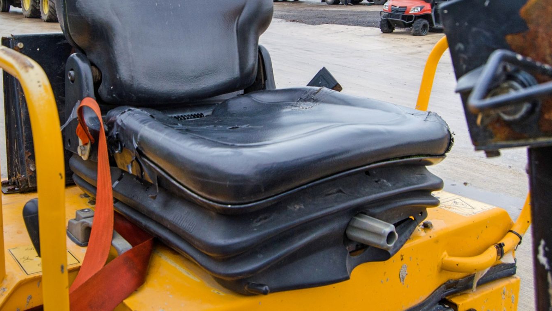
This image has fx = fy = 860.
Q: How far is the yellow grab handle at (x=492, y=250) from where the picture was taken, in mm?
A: 1431
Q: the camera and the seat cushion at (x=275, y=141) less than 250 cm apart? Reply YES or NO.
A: YES
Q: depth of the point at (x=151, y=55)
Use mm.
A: 1551
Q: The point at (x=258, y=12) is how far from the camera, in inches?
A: 67
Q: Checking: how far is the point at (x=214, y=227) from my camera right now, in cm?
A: 117
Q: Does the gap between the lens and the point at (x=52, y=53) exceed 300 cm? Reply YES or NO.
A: NO
